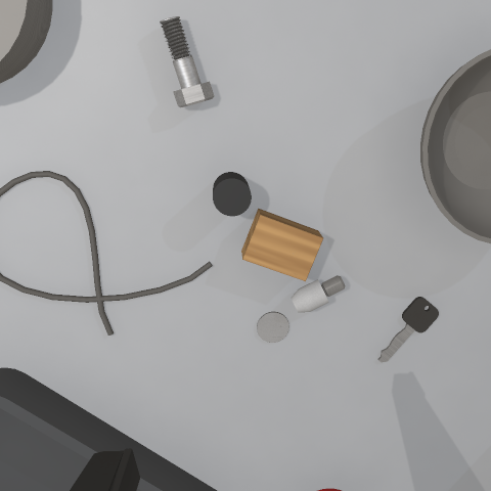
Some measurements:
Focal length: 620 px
Question: sideways move needed to align with the coin @ [272, 326]?
1) left by 39 millimeters
2) right by 39 millimeters
Answer: 1

Question: Distance of the plug from the gripper fingertips?
1) 249 millimeters
2) 118 millimeters
3) 81 millimeters
4) 171 millimeters
Answer: 1

Question: Estimate depth: the coin @ [272, 326].
1) 582 millimeters
2) 1184 millimeters
3) 408 millimeters
4) 830 millimeters
Answer: 3

Question: How far are the fingers' ends from the key?
1) 36 millimeters
2) 143 millimeters
3) 285 millimeters
4) 72 millimeters
Answer: 3

